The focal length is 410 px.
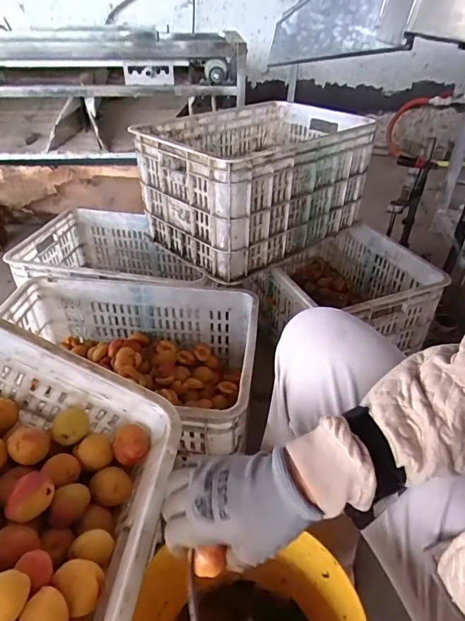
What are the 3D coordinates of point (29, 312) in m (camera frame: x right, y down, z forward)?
(-0.467, 0.004, 0.951)

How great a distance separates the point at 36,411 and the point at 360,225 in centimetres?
101.4

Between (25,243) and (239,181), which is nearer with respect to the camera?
(239,181)

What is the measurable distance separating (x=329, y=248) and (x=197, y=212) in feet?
2.103

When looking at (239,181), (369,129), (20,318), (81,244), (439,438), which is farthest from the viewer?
(81,244)

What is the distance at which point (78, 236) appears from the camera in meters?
1.328

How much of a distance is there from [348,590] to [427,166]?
50.57 inches

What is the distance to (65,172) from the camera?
1655mm

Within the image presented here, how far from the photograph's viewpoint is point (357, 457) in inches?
13.00

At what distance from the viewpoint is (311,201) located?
102.7cm

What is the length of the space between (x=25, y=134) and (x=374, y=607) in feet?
5.938

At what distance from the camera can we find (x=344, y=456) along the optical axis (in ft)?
1.109

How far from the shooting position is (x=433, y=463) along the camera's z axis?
33.3 cm

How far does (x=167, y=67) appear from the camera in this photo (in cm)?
153.0

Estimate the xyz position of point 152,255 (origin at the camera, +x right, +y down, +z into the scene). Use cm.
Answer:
(-25.8, -17.8, 134.1)

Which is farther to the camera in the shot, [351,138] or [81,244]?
[81,244]

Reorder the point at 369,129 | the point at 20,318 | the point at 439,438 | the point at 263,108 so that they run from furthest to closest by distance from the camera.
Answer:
the point at 263,108 → the point at 369,129 → the point at 20,318 → the point at 439,438

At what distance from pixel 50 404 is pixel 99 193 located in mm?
1378

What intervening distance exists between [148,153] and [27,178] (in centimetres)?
99.1

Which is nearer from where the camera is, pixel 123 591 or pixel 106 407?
pixel 123 591

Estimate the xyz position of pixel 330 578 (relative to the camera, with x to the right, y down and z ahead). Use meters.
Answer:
(0.119, 0.326, 0.502)

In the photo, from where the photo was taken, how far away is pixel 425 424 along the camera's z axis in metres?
0.342

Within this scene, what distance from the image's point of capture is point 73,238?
1314 mm
